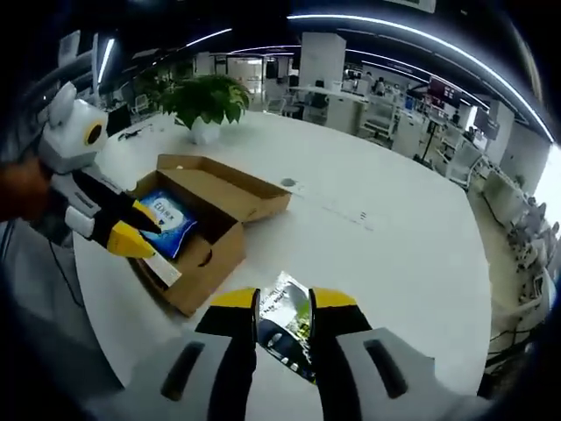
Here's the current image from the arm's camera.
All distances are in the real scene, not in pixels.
Find the distance between pixel column 296, row 211 and pixel column 287, row 304. -> Around 21.3cm.
How far into the scene is pixel column 335, row 134, counting from the camera? -> About 84.6cm from the camera.
Kindly provide the distance between pixel column 146, row 210 and pixel column 218, row 275. -> Just about 14.5cm.
Give the depth of pixel column 296, row 211 relative to the camera. -> The depth is 41.5cm.
Can you tell how far pixel column 218, row 275 is from the camera? -> Its depth is about 25.9cm.
hey which is further back, pixel column 146, row 210 or pixel column 274, row 294 -> I'd go with pixel column 274, row 294.
What distance is pixel column 372, row 317 from the camera at? -> That's 23.4cm.
